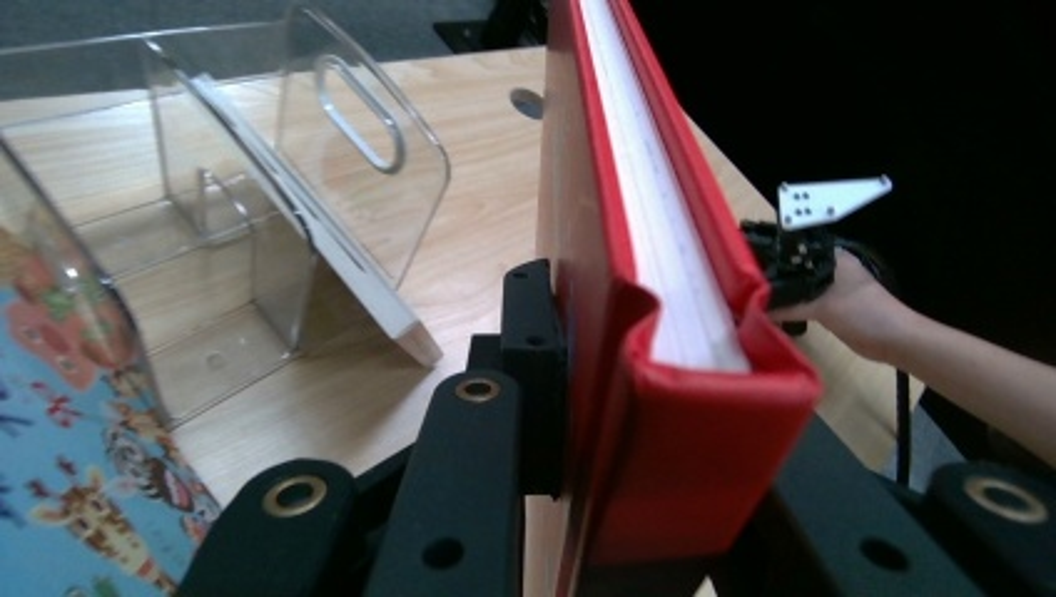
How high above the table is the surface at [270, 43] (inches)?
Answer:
4 in.
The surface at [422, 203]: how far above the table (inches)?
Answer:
4 in.
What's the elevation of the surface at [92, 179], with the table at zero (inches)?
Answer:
0 in.
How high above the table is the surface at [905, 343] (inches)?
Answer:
4 in.
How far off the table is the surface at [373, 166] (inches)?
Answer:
4 in.
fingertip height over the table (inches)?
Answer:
10 in.
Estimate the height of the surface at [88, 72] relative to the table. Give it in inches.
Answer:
4 in.
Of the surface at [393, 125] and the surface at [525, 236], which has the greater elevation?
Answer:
The surface at [393, 125].
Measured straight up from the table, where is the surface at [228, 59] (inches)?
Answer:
4 in.
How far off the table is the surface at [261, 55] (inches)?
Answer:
4 in.
